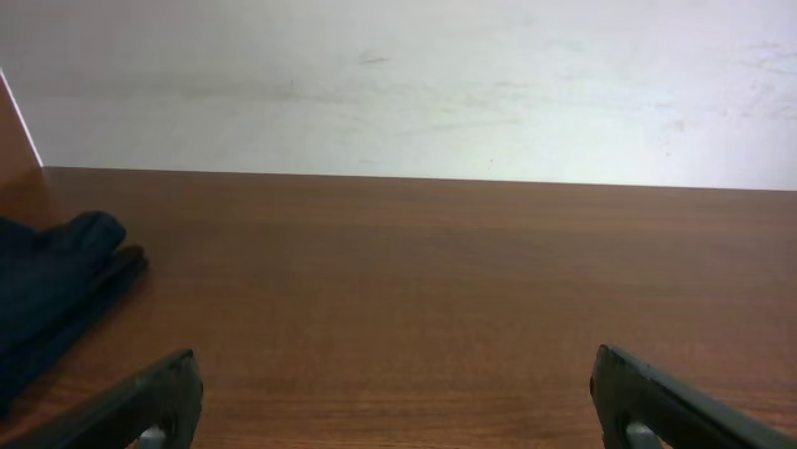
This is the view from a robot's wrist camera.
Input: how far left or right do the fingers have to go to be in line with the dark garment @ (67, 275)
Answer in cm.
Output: 27.9 left
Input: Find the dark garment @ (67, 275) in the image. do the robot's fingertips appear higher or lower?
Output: lower
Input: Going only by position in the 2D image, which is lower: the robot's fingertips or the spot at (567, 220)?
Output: the robot's fingertips
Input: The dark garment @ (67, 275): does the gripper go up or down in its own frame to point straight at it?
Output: down
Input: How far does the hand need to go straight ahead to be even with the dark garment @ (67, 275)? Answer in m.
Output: 0.212
